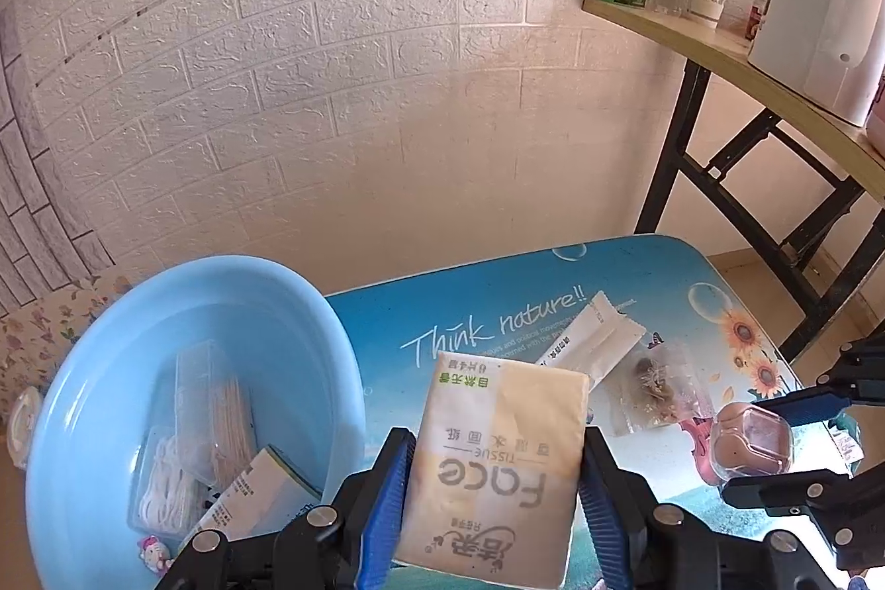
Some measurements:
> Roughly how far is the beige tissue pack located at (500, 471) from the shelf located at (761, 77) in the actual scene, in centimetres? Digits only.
38.8
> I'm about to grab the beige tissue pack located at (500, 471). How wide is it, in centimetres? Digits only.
4.4
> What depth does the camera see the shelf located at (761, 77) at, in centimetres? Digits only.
25.4
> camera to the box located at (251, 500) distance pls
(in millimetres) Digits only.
172
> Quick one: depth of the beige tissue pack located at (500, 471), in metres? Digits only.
0.102
